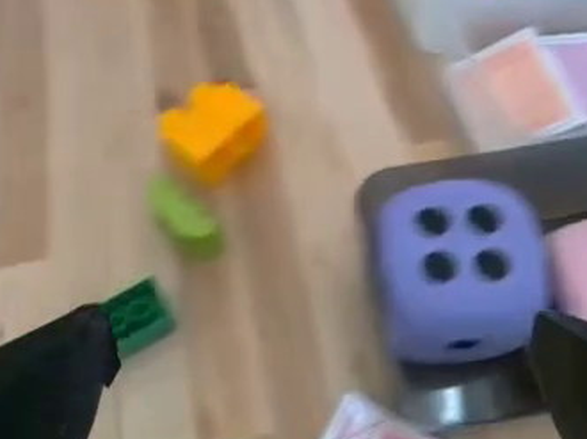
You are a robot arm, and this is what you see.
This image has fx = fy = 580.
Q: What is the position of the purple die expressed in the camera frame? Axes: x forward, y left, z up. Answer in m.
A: (0.284, -0.096, -0.017)
